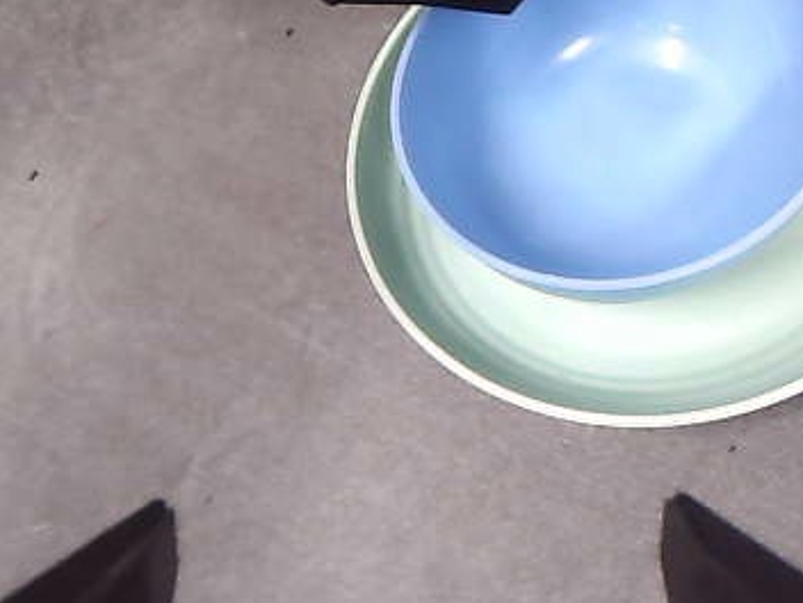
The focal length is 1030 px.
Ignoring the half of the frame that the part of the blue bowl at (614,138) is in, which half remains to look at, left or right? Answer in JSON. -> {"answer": "left"}
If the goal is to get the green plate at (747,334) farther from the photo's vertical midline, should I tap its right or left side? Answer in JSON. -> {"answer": "left"}
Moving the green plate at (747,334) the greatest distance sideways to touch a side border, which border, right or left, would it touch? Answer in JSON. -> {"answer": "left"}
